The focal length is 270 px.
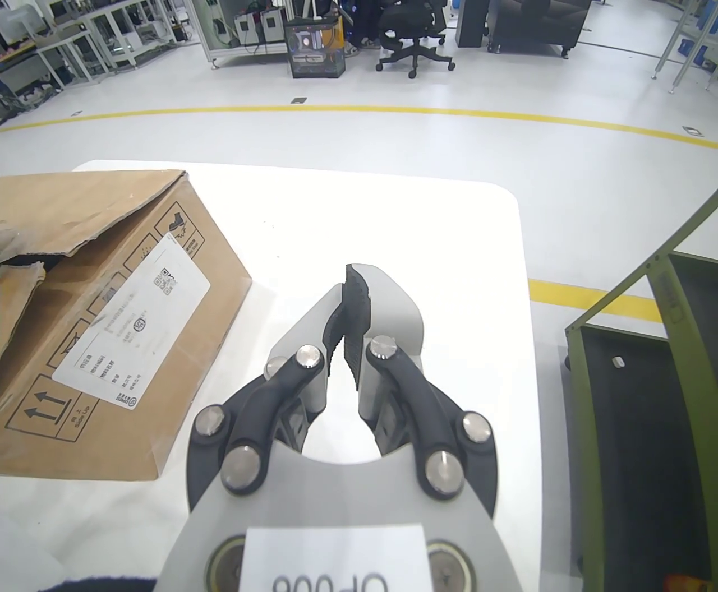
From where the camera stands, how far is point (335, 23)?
2117 millimetres

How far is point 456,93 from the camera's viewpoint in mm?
2011

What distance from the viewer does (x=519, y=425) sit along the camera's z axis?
235mm

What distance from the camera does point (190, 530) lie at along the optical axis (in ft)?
0.16

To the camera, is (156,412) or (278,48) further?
(278,48)

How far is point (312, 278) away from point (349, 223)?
10.9 centimetres

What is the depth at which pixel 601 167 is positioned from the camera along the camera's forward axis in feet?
4.56

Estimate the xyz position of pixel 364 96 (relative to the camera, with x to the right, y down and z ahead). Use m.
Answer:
(0.112, -1.498, 2.092)

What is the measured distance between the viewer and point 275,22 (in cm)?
246.1

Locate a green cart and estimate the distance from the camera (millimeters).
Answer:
[635, 420], 614 millimeters

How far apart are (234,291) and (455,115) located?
2.09 meters

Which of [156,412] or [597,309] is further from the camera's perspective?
[597,309]

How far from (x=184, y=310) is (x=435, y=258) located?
294 mm

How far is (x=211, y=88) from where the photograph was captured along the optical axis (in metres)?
2.50

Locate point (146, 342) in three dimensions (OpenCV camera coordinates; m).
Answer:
(-0.171, 0.048, 0.220)

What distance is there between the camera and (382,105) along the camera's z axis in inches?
77.61

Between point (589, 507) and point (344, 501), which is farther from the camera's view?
point (589, 507)
